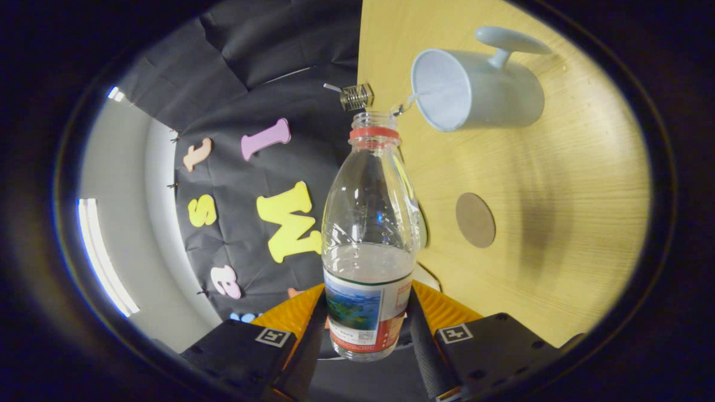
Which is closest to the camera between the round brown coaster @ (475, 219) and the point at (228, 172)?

round brown coaster @ (475, 219)

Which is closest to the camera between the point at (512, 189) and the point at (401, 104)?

point at (512, 189)

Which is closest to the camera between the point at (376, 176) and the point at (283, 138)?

point at (376, 176)

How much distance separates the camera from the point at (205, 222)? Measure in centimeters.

85.4

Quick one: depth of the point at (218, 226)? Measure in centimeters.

84.4

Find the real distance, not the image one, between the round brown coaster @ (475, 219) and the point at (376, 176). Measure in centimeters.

35.6

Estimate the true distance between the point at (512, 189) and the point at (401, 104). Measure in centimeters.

42.4

